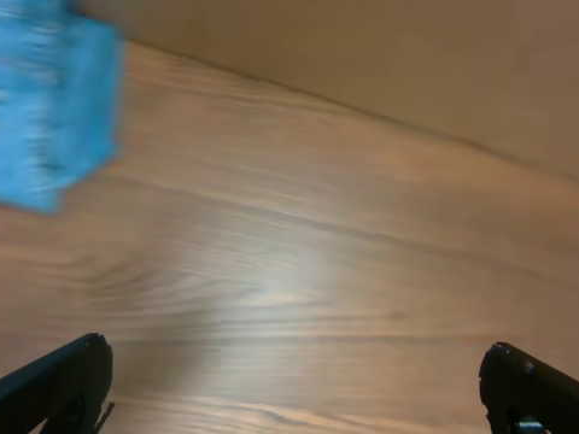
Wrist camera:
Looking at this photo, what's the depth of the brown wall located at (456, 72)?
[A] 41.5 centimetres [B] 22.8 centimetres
A
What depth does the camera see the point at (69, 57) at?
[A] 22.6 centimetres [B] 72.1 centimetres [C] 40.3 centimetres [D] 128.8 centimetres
C
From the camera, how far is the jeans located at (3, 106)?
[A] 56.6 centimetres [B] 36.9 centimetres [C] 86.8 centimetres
B
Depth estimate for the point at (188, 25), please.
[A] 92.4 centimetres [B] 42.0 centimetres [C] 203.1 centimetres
B
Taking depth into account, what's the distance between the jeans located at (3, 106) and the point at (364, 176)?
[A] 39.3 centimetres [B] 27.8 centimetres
A
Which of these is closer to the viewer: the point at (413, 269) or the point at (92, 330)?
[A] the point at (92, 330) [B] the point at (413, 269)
A
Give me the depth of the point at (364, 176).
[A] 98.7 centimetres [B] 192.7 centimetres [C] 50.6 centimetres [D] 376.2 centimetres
C
